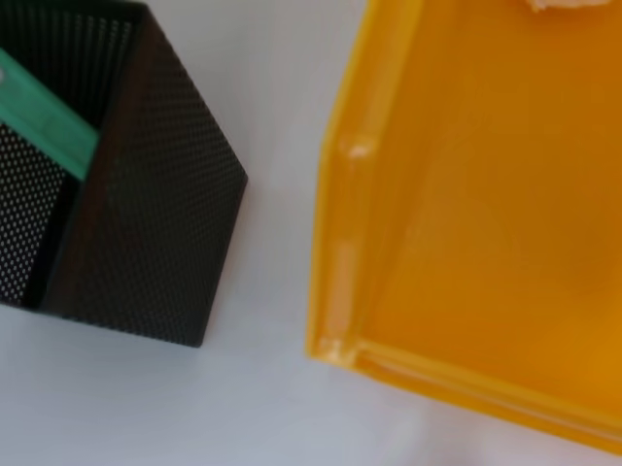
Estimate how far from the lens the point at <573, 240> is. roughly 22.2 cm
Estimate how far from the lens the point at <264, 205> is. roughly 23.7 cm
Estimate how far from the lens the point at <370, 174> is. roughly 11.5 cm
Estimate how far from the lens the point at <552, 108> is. roughly 23.6 cm
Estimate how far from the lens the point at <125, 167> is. roughly 13.9 cm
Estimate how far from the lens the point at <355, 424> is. roughly 21.2 cm
